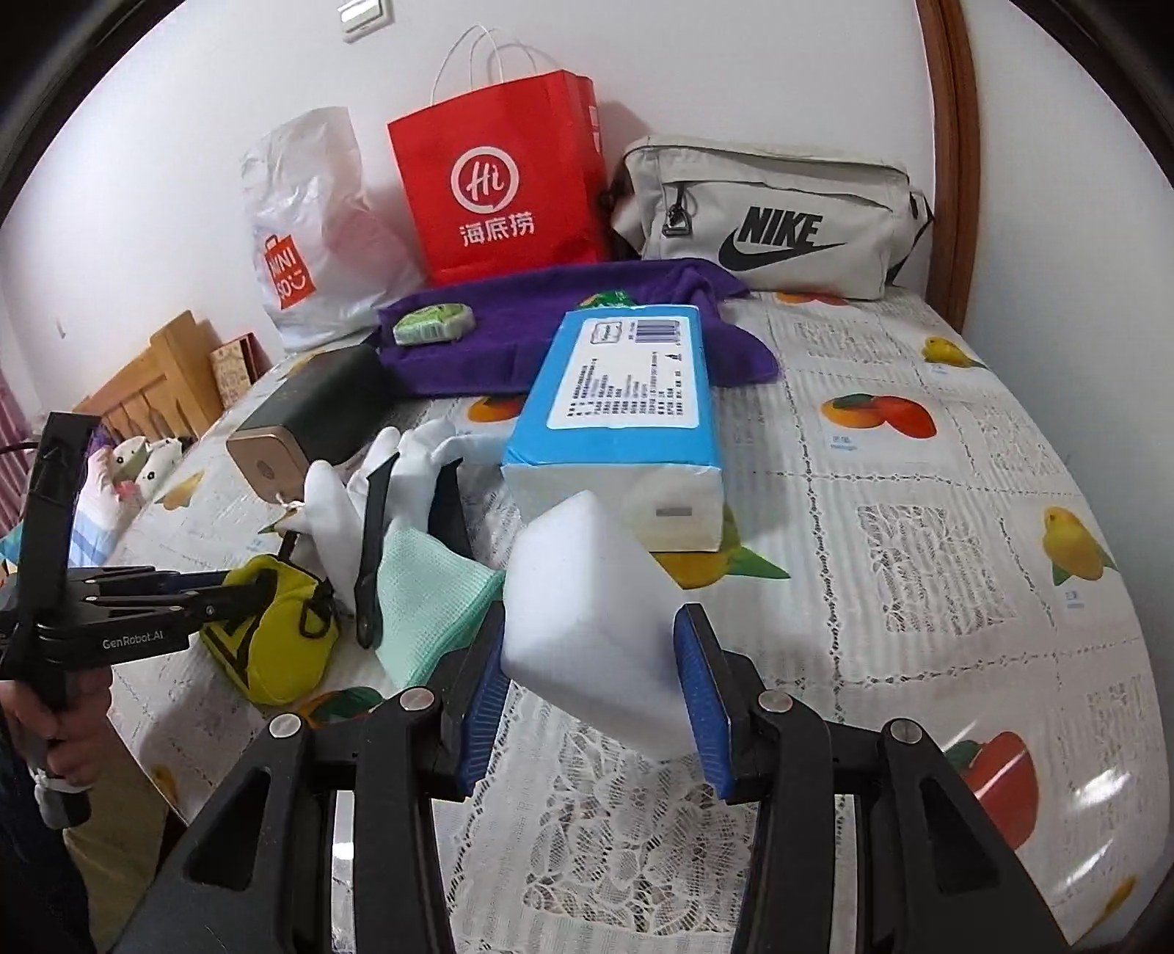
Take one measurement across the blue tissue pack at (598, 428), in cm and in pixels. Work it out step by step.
True span: about 8.5 cm
Endpoints: (515, 428), (714, 428)
Span in the image = 714 - 515 = 199 px
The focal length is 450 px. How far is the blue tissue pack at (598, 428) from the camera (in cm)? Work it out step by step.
Distance from the camera = focal length * true span / span in the image = 450 * 8.5 / 199 = 19.2 cm
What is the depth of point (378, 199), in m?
0.519
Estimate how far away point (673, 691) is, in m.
0.108
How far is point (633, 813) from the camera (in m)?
0.123
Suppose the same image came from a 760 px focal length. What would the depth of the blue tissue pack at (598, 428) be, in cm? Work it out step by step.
Distance from the camera = focal length * true span / span in the image = 760 * 8.5 / 199 = 32.5 cm
